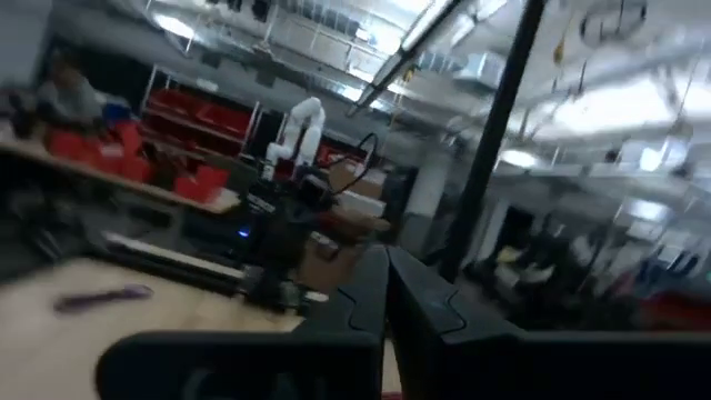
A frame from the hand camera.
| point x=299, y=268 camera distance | 2.5 feet |
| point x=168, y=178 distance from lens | 7.1 feet |
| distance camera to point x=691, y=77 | 9.1 feet |
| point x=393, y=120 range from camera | 15.6 feet |
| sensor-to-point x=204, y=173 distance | 7.1 feet |
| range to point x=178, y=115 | 14.3 feet |
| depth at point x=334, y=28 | 13.8 feet |
